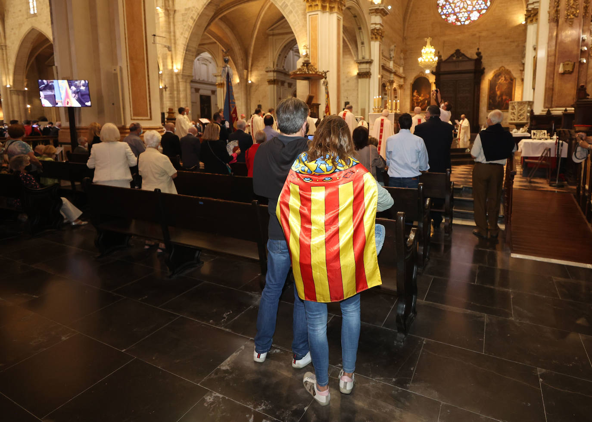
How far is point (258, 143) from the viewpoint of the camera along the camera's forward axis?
6.15 meters

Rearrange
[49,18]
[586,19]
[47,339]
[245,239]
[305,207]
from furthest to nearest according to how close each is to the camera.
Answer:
[49,18] → [586,19] → [245,239] → [47,339] → [305,207]

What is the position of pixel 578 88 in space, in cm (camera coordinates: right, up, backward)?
(736, 320, -1041)

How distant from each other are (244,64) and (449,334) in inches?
917

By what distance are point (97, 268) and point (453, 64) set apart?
75.8 ft

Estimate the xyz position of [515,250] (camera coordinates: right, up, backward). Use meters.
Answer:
(2.73, -0.49, -4.98)

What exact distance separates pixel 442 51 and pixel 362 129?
2168 centimetres

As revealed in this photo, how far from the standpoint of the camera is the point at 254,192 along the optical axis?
2508 mm

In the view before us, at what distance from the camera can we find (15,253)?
5.00 metres

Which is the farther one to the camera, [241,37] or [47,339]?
[241,37]

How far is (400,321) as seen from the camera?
9.63ft

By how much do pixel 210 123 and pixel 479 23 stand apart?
22.1m

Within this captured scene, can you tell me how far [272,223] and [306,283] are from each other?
1.56 ft

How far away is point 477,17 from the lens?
72.9 feet

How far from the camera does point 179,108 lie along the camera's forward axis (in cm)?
1049

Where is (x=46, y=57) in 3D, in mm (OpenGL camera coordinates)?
(-16805, 10295, -26938)

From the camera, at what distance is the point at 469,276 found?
4129 mm

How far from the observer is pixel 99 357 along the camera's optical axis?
2787 millimetres

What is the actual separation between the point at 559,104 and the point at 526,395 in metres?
12.4

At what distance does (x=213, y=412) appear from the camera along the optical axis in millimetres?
2244

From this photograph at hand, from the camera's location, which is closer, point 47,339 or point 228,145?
point 47,339

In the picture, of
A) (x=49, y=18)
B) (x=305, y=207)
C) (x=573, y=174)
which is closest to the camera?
(x=305, y=207)

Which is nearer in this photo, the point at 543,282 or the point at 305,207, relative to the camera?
the point at 305,207
